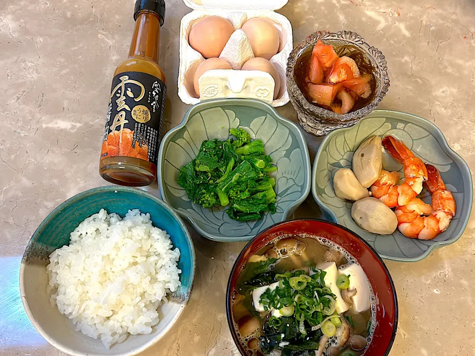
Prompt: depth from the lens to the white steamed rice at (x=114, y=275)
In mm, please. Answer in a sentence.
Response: The distance between the camera and the white steamed rice at (x=114, y=275) comes out to 349 millimetres.

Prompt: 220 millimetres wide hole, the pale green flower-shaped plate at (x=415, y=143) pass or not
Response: Yes

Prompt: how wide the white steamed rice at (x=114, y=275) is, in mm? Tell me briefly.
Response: The white steamed rice at (x=114, y=275) measures 91 millimetres across.

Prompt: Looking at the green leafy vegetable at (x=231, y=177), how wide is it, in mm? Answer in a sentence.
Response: The width across the green leafy vegetable at (x=231, y=177) works out to 76 millimetres.

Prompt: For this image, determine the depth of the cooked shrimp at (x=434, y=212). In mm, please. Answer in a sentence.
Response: The cooked shrimp at (x=434, y=212) is at a depth of 390 millimetres.

